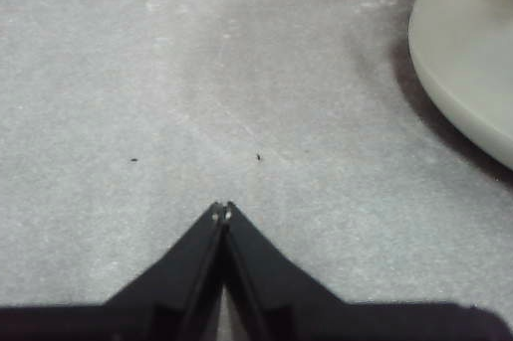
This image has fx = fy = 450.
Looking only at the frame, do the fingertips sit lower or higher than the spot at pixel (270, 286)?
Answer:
higher
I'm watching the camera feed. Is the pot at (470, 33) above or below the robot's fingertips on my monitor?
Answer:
above
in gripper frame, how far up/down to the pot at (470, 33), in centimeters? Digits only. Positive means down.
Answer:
-3.7
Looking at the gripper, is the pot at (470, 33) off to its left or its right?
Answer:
right
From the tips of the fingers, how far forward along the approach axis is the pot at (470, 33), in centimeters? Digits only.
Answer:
10.4
